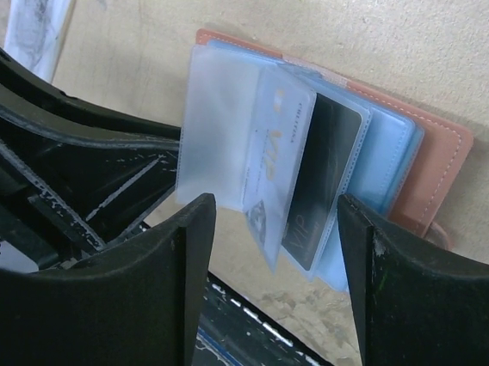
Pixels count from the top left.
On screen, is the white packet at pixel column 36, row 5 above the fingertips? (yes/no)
Yes.
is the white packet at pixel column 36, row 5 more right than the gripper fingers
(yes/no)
No.
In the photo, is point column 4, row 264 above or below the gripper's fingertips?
Below.
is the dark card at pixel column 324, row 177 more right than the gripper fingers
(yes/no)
Yes.
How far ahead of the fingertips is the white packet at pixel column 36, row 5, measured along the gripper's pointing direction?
Roughly 215 mm.
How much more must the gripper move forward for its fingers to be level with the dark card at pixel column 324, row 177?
Roughly 14 mm.
